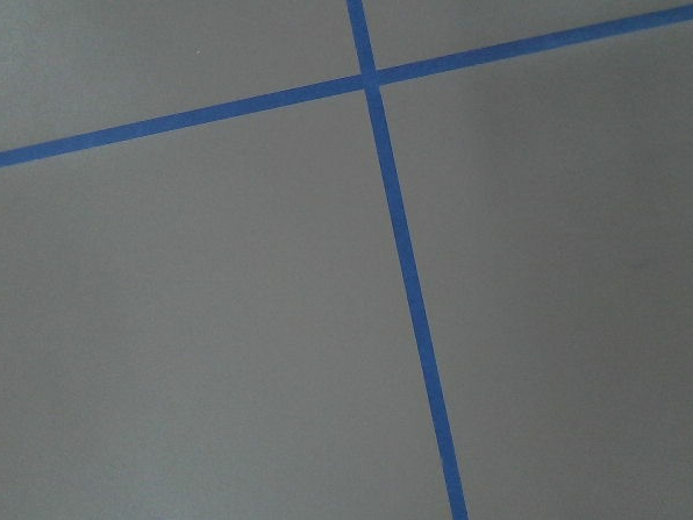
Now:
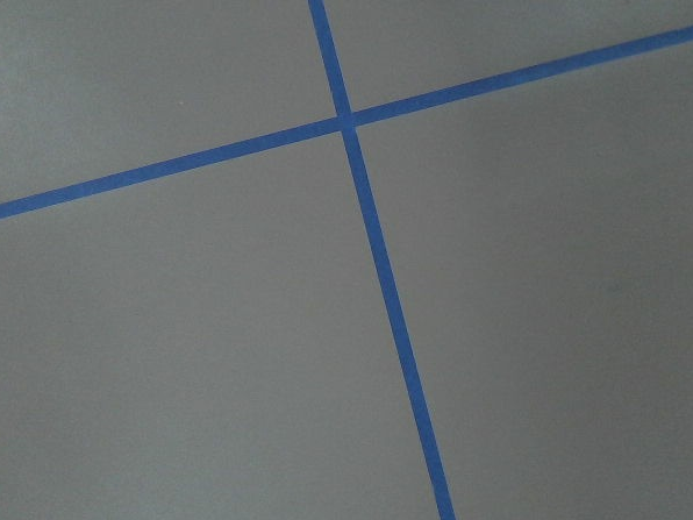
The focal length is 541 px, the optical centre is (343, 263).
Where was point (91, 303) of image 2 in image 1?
[98, 257]
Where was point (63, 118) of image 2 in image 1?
[74, 63]
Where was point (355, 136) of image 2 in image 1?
[378, 95]
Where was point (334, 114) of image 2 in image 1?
[358, 71]
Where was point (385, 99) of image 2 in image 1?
[412, 58]
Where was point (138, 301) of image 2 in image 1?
[147, 258]
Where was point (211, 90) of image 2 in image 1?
[230, 40]
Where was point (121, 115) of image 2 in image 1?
[135, 63]
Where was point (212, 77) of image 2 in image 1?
[231, 26]
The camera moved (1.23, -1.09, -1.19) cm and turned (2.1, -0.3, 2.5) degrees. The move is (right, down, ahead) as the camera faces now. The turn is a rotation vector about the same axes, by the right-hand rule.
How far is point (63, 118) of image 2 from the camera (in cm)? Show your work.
In image 1: (74, 63)
Lens distortion: small
With the camera's turn undone = (74, 63) rotated by (-2.1, 0.3, -2.5) degrees = (73, 97)
Disparity in y = 97 - 118 = -21 px
Pixels from centre = 97 - 263 = -166 px
Depth = (focal length × move down - pixels from centre × move ahead) / disparity = (541 × (-1.09) - (-166) × (-1.19)) / (-21) = (-589.69 - 197.54) / (-21) = -787.23 / (-21) = 37.5 cm
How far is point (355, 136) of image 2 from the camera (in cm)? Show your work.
In image 1: (378, 95)
Lens distortion: small
With the camera's turn undone = (378, 95) rotated by (-2.1, 0.3, -2.5) degrees = (374, 115)
Disparity in y = 115 - 136 = -21 px
Pixels from centre = 115 - 263 = -148 px
Depth = (focal length × move down - pixels from centre × move ahead) / disparity = (541 × (-1.09) - (-148) × (-1.19)) / (-21) = (-589.69 - 176.12) / (-21) = -765.81 / (-21) = 36.5 cm
